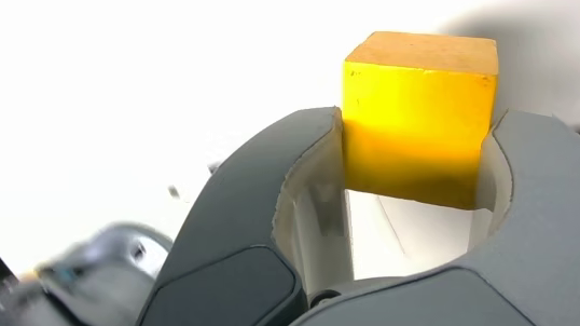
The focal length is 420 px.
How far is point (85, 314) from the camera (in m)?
0.290
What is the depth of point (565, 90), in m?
0.228
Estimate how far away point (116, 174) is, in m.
0.329
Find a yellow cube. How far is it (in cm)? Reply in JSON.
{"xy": [422, 118], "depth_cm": 10.7}
